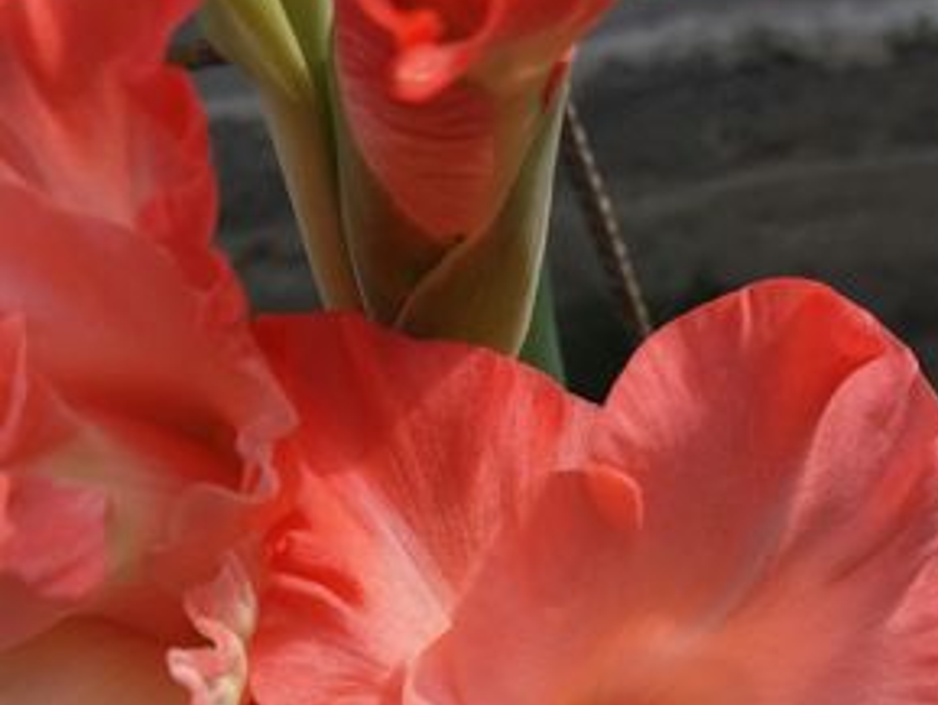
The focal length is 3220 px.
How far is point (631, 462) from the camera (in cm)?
39.6
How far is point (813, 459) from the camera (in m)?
0.400
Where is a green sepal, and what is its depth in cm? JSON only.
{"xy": [494, 258], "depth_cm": 40.6}
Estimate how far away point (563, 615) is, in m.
0.398
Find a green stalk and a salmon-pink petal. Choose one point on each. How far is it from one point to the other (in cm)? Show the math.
Green stalk: pixel (313, 190), depth ≈ 41.2 cm
Salmon-pink petal: pixel (735, 573), depth ≈ 40.7 cm
Offset across the image ≈ 7.3 cm
Depth offset = 41.2 − 40.7 = 0.5 cm
Total distance = √(offset across the image² + depth offset²) = √(7.3² + 0.5²) = 7.3 cm
